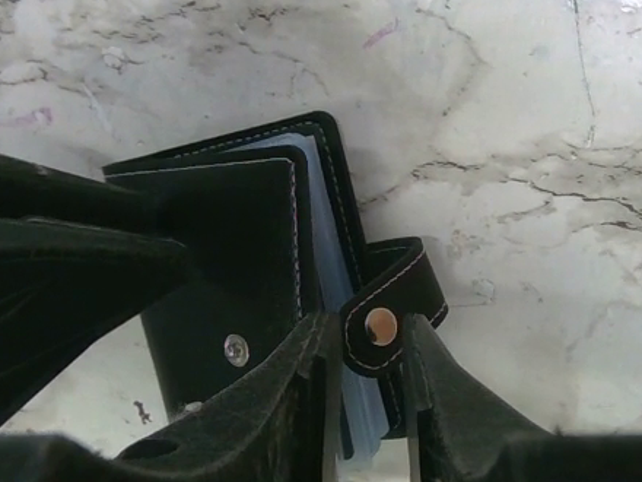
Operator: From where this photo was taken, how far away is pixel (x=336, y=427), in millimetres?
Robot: Roughly 140 mm.
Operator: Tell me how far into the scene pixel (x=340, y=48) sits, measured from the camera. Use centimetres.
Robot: Depth: 17.4 cm.
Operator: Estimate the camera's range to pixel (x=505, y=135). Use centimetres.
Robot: Depth: 16.6 cm.
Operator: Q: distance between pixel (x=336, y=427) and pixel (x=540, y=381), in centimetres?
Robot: Roughly 7.4 cm in a straight line.
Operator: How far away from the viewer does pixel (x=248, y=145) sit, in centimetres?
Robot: About 18.7 cm.
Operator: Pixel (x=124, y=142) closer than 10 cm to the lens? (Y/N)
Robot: N.
